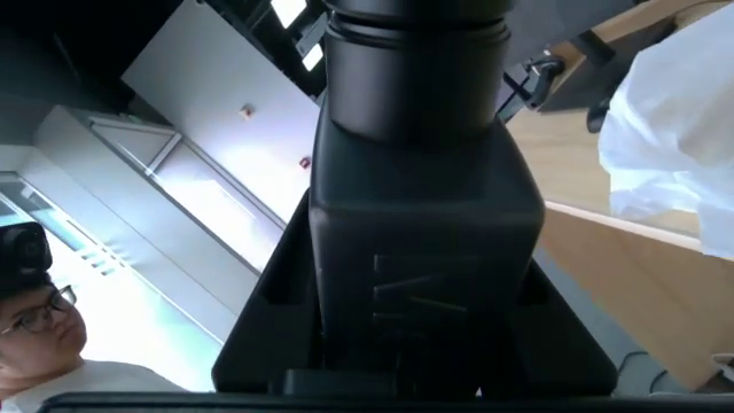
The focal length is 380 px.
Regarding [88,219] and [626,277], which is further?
[88,219]

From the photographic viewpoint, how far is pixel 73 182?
265.6 cm

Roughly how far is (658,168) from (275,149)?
408.8cm

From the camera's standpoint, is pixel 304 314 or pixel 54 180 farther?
pixel 54 180

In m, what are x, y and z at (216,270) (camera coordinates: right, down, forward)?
(-1.103, 0.461, 2.738)

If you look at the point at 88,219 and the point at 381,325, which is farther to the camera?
the point at 88,219

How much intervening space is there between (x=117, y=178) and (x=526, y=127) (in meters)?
2.780

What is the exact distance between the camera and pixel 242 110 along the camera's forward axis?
13.416ft

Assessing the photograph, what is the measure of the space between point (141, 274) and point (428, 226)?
10.435ft

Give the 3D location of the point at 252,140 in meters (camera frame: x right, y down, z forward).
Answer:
(-1.259, -0.738, 4.132)

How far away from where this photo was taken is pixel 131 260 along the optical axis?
8.908 ft

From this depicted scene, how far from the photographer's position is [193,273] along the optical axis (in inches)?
107.52

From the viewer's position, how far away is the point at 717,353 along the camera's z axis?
1.122 metres

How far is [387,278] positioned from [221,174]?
4.437 metres

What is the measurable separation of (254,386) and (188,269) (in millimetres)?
2985

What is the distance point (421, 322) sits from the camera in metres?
0.071

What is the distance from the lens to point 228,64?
402.1cm

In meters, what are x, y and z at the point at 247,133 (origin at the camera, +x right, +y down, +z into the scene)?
(-1.319, -0.813, 4.123)

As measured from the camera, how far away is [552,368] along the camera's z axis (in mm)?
67

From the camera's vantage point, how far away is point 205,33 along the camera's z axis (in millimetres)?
3965

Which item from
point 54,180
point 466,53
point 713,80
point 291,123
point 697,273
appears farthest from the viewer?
point 291,123

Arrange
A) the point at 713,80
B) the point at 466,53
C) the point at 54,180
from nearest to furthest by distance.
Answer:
the point at 466,53 < the point at 713,80 < the point at 54,180

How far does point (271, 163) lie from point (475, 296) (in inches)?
168.06
